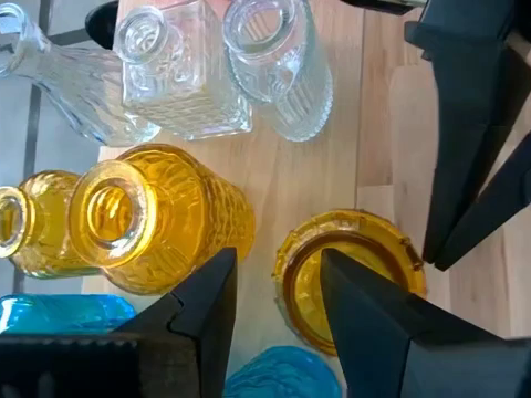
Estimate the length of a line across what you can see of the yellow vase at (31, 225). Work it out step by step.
Real span ≈ 5.1 cm
Endpoints: (23, 182), (42, 278)
Span in pixels = √((42 - 23)² + (278 - 182)²) = 98 px
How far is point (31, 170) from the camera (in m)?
1.695
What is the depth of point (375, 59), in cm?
36.1
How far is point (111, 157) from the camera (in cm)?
27.6
